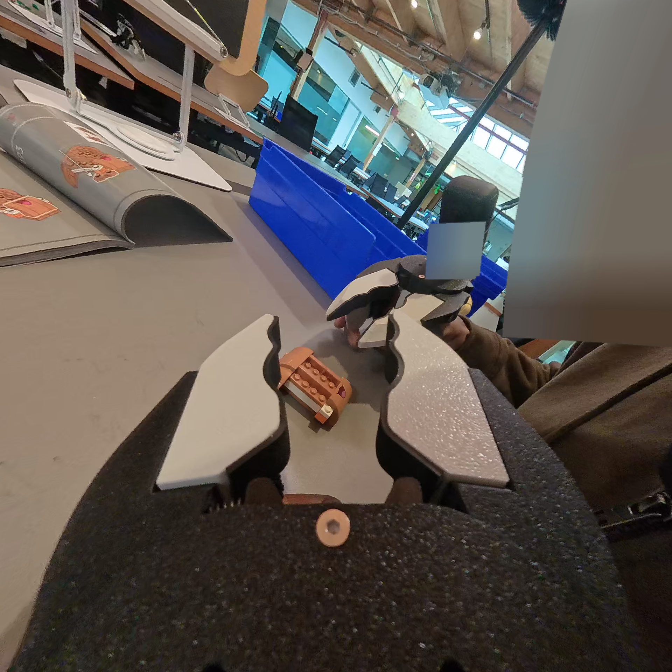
What's the camera's distance to the grey table seen at (x=109, y=363), in centimeters? A rough figure will do. Digits only. 16
What depth would a depth sensor at the camera report for the point at (x=244, y=451), in centimeters? A rough figure will do. Digits only. 7
Let me know whether the point at (x=631, y=445) is farther from the camera than 10 centimeters. Return a boolean. True
please estimate depth for the point at (x=482, y=587)
Give it in centimeters. A rough figure will do. Digits only. 4
Tell me: the point at (x=464, y=439) or the point at (x=436, y=33), which is nearer the camera? point at (x=464, y=439)
What's the depth to the point at (x=546, y=546), in centimeters? A rough figure will do. Digits only. 5
please estimate depth for the point at (x=554, y=456)
Give it in centimeters. A rough figure will do. Digits only. 7
